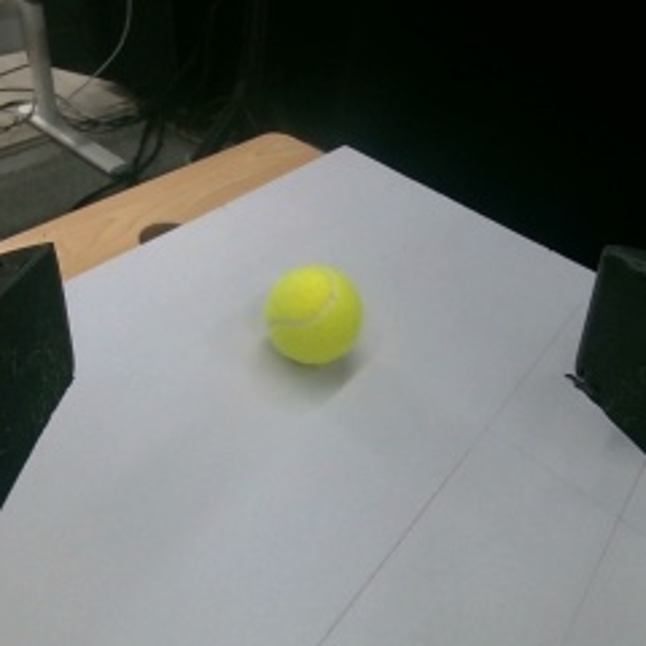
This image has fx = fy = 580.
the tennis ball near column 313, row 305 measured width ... 0.064 m
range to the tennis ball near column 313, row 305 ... 0.370 m
